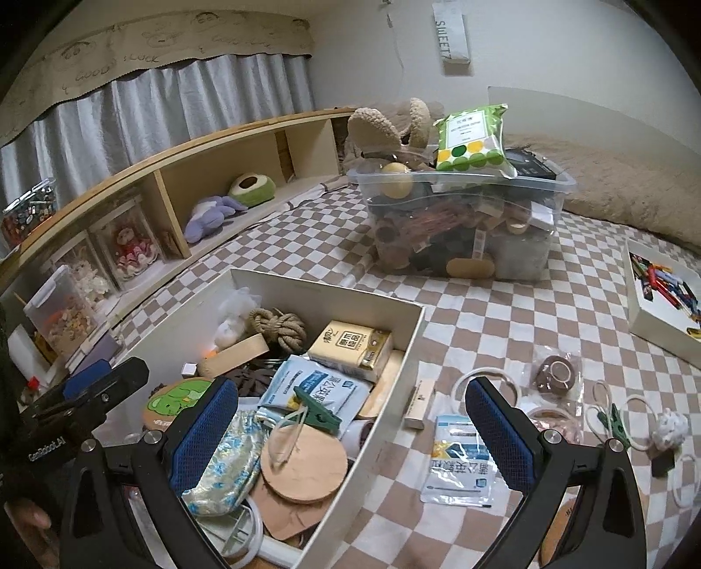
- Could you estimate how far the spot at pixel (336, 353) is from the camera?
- 10.2 inches
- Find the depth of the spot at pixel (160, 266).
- 22.9 inches
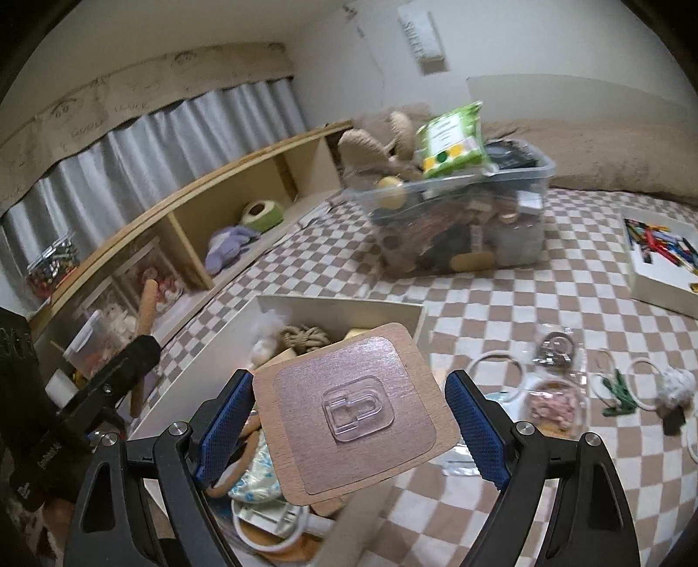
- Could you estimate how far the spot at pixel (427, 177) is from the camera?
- 15.3 inches
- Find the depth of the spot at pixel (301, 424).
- 3.8 inches
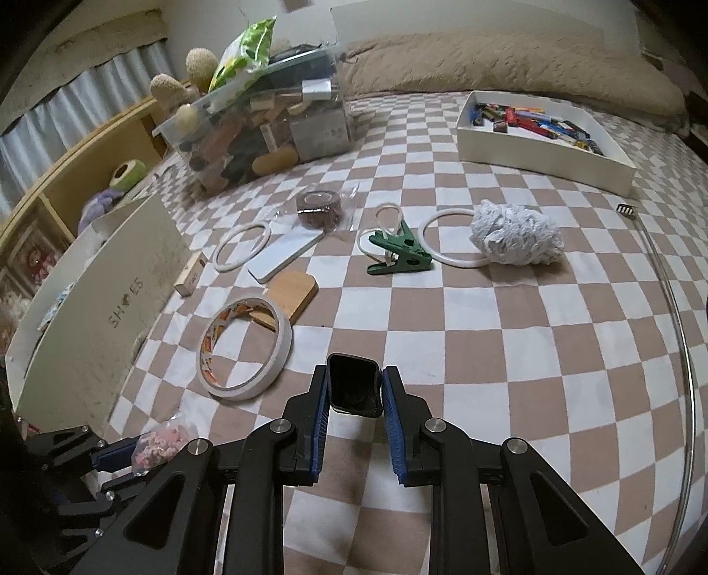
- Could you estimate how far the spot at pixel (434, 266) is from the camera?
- 8.3 inches
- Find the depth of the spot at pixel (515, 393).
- 5.3 inches
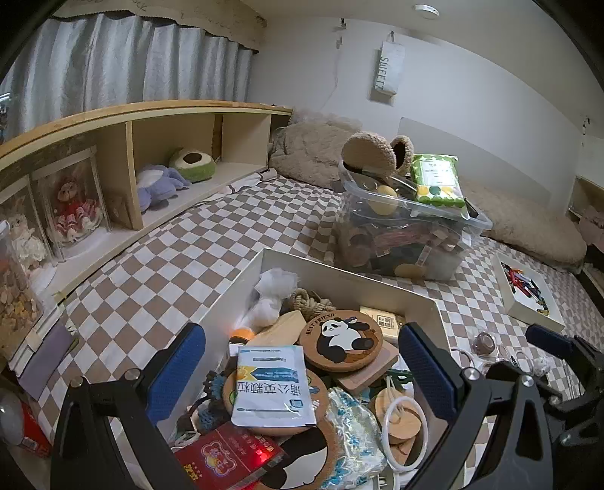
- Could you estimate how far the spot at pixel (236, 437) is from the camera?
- 5.6 inches
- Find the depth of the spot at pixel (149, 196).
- 19.3 inches
